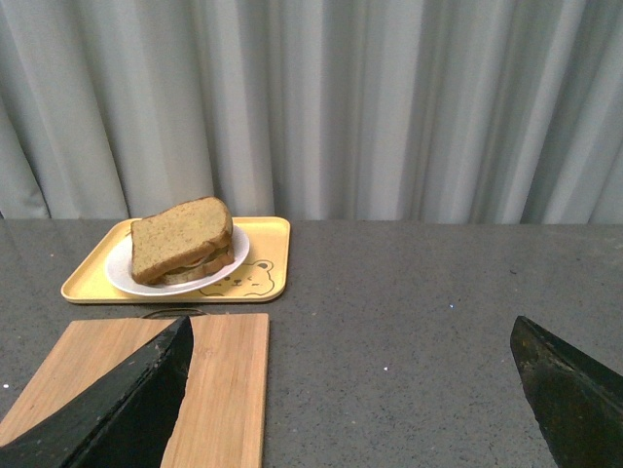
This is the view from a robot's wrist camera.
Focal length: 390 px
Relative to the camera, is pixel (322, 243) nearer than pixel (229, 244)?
No
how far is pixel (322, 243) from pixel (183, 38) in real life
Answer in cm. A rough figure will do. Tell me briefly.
About 39 centimeters, straight-line.
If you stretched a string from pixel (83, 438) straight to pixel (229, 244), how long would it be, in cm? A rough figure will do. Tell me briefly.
roughly 48 centimeters
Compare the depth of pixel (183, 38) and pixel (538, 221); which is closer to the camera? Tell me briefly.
Going with pixel (183, 38).
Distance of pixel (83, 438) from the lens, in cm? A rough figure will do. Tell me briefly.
Roughly 6 centimeters.
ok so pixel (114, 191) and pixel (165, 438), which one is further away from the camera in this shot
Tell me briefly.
Pixel (114, 191).
